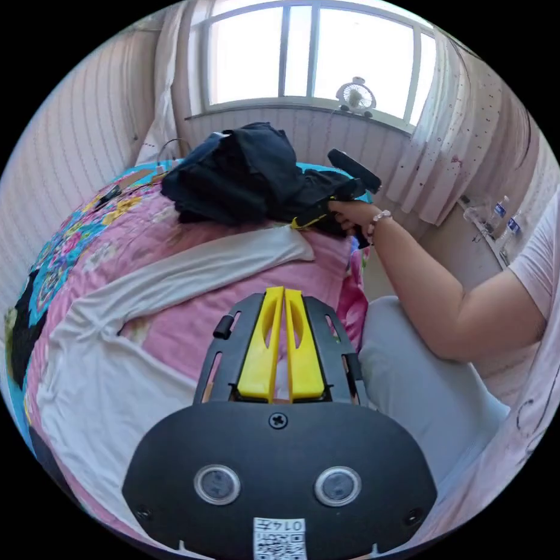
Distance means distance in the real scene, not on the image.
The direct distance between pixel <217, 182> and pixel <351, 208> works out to 32.4 centimetres.
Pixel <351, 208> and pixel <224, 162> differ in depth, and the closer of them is pixel <351, 208>.
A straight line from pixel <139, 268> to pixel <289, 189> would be 48.5 centimetres long.
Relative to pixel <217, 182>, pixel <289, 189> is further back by 9.6 centimetres.
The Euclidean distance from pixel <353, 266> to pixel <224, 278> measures 30.7 centimetres.
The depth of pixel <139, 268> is 37.3 centimetres.
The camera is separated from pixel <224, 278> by 34.3 centimetres.
